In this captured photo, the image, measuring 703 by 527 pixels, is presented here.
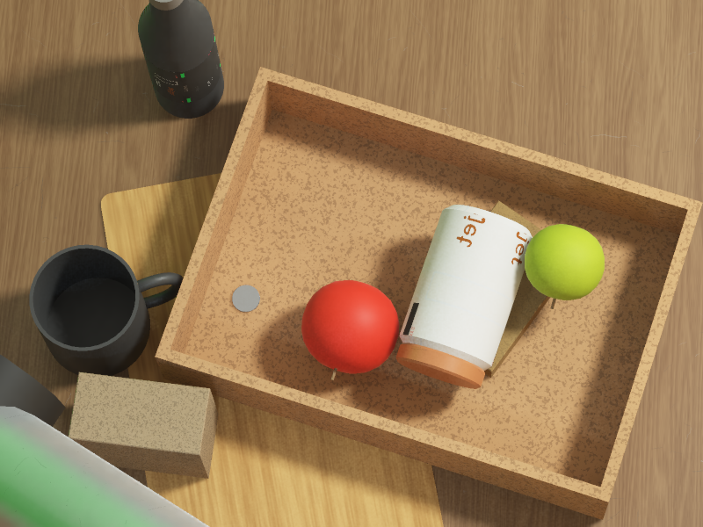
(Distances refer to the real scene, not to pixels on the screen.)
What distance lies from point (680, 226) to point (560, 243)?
142mm

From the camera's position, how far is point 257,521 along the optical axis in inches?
88.06

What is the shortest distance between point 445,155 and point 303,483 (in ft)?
0.98

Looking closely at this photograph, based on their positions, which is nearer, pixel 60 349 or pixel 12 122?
pixel 60 349

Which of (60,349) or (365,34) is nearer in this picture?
(60,349)

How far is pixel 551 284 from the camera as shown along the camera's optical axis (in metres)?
2.18

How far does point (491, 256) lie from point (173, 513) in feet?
1.73

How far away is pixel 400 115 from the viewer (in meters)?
2.25

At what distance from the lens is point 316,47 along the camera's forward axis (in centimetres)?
235.1

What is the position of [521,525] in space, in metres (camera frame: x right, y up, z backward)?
(0.138, -0.214, -2.232)

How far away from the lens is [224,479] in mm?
2247

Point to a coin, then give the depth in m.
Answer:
[245,298], 2.284 m

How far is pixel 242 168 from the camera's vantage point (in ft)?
7.46

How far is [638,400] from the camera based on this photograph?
2.18m

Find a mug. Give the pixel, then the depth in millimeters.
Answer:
(95,308), 2286 millimeters

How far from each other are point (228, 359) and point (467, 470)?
22.1 cm

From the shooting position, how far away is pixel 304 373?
2.27 metres

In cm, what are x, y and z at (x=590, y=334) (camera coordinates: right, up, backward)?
(19.8, -5.9, -227.0)
